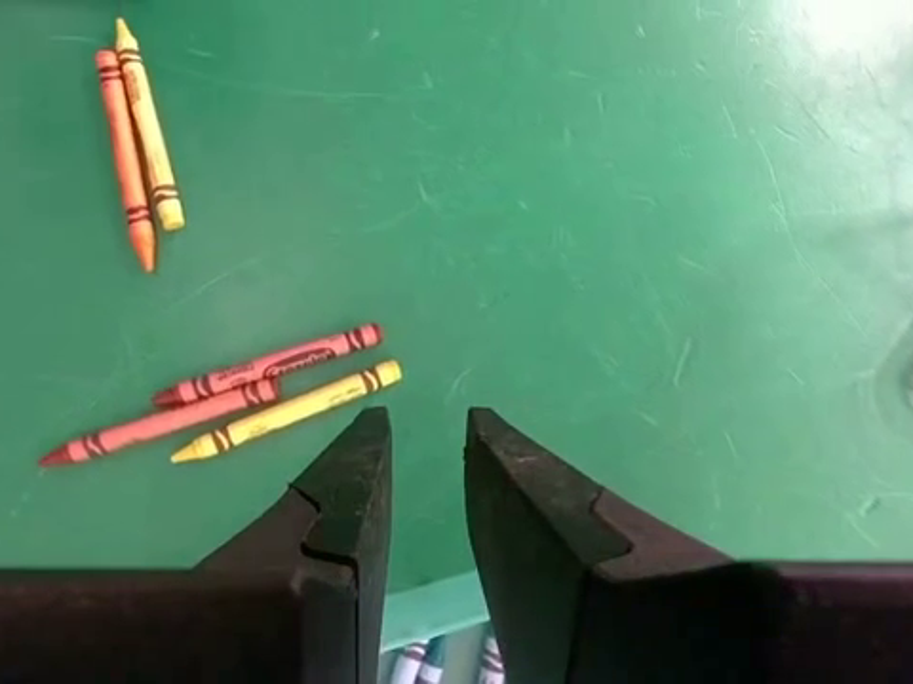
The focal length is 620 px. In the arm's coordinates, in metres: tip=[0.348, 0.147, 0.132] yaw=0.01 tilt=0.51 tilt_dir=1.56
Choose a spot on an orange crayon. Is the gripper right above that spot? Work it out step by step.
Orange crayon: at (107, 57)
Spot straight below the gripper: (403, 436)
Error right in the image ≈ -0.121 m
Error up in the image ≈ 0.149 m
Image right, in the arm's axes = (cos(yaw), sin(yaw)) = (cos(0.01), sin(0.01)) = (1.000, 0.010)
Image up, in the arm's axes = (-sin(yaw), cos(yaw)) = (-0.010, 1.000)
Move = error right × image right + error up × image up = -0.121 × (1.000, 0.010) + 0.149 × (-0.010, 1.000) = (-0.122, 0.148) m
Target = tip + move = (0.348, 0.147) + (-0.122, 0.148) = (0.226, 0.295) m
Distance to move = √((-0.122)² + 0.148²) = 0.192 m
Lined up (within 0.02 m)? 0.192 ≥ 0.02, so no
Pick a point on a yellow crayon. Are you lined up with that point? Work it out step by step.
Yellow crayon: at (369, 380)
Spot straight below the gripper: (403, 436)
Error right in the image ≈ -0.013 m
Error up in the image ≈ 0.021 m
Image right, in the arm's axes = (cos(yaw), sin(yaw)) = (cos(0.01), sin(0.01)) = (1.000, 0.010)
Image up, in the arm's axes = (-sin(yaw), cos(yaw)) = (-0.010, 1.000)
Move = error right × image right + error up × image up = -0.013 × (1.000, 0.010) + 0.021 × (-0.010, 1.000) = (-0.013, 0.021) m
Target = tip + move = (0.348, 0.147) + (-0.013, 0.021) = (0.335, 0.168) m
Distance to move = √((-0.013)² + 0.021²) = 0.025 m
Lined up (within 0.02 m)? 0.025 ≥ 0.02, so no
